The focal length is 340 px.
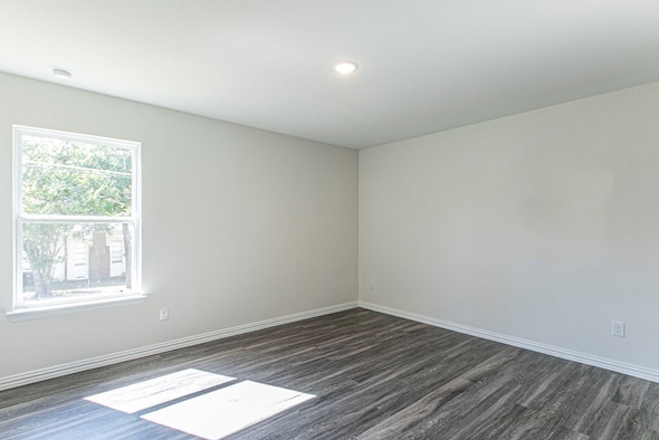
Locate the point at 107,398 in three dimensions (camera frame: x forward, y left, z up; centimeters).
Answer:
(252, 162, -130)

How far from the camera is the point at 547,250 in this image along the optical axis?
341 centimetres

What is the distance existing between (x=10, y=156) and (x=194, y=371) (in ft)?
7.37

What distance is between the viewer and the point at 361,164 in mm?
5279

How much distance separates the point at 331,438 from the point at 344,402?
0.41 m

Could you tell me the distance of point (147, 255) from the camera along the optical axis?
334 centimetres

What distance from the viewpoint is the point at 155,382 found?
276 cm

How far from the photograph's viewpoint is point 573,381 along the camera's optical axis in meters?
2.82

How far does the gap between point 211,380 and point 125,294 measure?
1.23 metres

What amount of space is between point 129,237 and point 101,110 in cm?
118

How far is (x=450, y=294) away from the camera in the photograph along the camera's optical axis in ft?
13.8

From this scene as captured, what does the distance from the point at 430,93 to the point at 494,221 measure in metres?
1.67

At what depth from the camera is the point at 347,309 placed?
5.11 m

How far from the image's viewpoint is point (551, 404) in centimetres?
247

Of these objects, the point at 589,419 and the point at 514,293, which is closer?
the point at 589,419

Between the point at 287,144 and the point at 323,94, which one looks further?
the point at 287,144

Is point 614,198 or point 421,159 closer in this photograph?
point 614,198

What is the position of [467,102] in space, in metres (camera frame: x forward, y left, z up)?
(3.23, -1.30, 1.11)

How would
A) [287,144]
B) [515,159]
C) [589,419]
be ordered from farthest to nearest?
[287,144] → [515,159] → [589,419]

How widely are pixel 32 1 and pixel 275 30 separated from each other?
49.3 inches

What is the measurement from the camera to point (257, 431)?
2.14 m

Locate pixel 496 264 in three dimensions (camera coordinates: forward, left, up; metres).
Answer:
(3.79, -1.84, -0.48)

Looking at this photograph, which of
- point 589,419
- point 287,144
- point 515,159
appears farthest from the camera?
point 287,144
